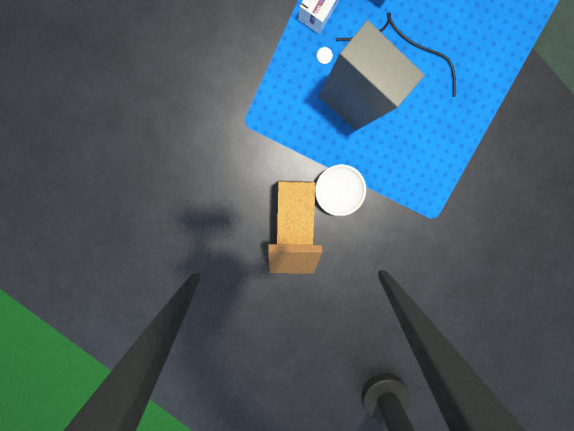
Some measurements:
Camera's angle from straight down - 8°
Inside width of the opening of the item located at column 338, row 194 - 7.8 centimetres
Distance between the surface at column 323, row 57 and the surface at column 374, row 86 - 19.8 centimetres
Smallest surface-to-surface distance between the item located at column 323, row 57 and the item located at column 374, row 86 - 2.3 centimetres
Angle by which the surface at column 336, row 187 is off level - 0°
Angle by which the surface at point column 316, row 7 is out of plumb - 90°
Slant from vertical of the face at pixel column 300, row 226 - 90°
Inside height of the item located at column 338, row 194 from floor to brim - 2.8 centimetres
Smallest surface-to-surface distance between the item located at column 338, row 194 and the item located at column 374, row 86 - 6.2 centimetres
